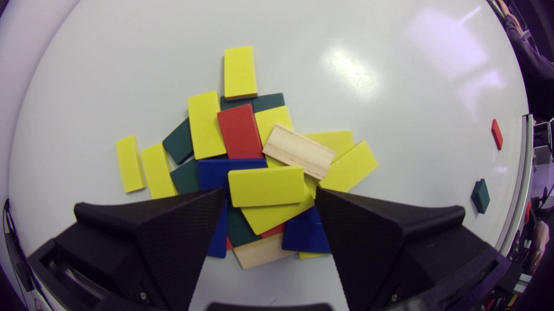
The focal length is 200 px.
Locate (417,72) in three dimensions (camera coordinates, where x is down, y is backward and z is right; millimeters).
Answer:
(-63, -134, 136)

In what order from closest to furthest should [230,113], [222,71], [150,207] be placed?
[150,207] → [230,113] → [222,71]

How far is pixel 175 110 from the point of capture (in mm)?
132

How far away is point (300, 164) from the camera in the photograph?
111mm

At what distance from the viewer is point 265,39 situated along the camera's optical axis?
137mm

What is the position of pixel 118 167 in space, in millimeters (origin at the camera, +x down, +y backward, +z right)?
(22, -128, -125)

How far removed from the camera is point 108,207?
5.0 cm

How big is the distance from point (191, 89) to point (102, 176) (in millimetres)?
115

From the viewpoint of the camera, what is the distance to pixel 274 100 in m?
0.126

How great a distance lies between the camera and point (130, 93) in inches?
5.29

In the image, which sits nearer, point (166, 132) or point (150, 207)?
point (150, 207)

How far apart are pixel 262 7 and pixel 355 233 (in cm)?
17.5

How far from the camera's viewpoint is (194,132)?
0.118 metres

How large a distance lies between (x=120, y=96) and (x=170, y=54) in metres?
0.059

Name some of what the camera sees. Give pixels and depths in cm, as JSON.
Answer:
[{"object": "yellow brick", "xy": [266, 185], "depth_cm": 10.7}]

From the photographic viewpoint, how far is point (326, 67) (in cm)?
13.4

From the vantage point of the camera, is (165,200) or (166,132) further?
(166,132)

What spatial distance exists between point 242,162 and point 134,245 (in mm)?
76
